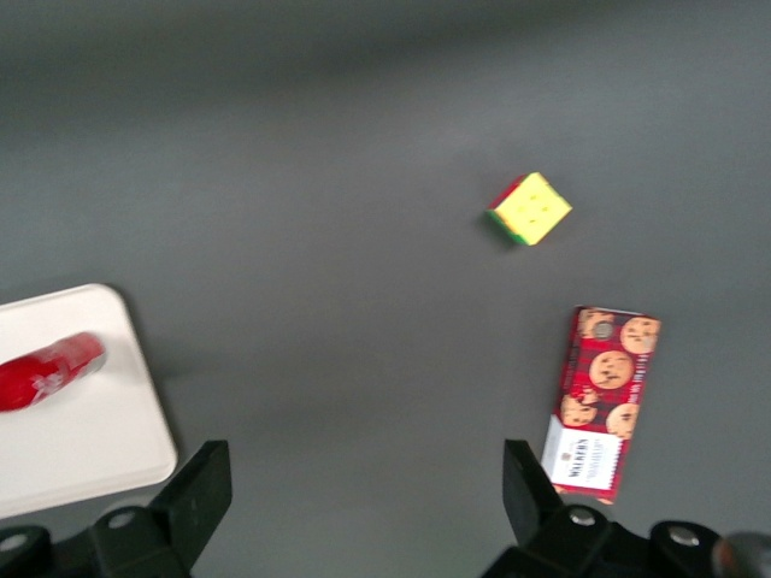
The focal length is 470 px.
Going sideways from the right border of the picture to the bottle @ (33, 376), would the path cross the cube @ (528, 210)'s horizontal position?

yes

Which way, left or right, would the cube @ (528, 210) travel in the picture if someone kicked it straight at the bottle @ (33, 376)?

left

Pushing it away from the image centre, which direction does the box @ (611, 348) go: right or left?

right

